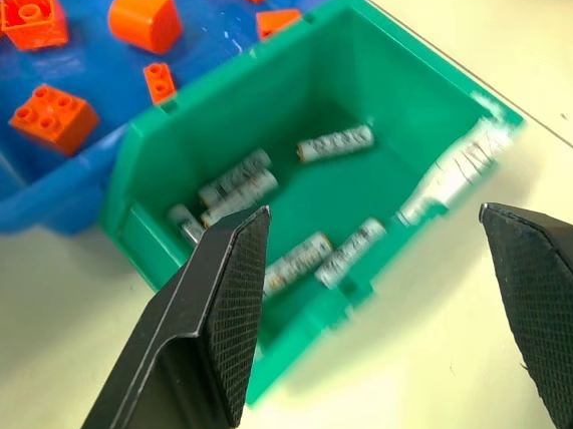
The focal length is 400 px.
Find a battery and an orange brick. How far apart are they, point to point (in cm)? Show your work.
Battery: at (308, 254), depth ≈ 21.7 cm
Orange brick: at (56, 118), depth ≈ 21.8 cm
Gap across the image ≈ 15.9 cm
Depth gap = 21.8 − 21.7 = 0.1 cm
Distance = √(gap across the image² + depth gap²) = √(15.9² + 0.1²) = 15.9 cm
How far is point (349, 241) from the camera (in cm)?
22.4
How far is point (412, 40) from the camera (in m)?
0.21
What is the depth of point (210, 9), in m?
0.30
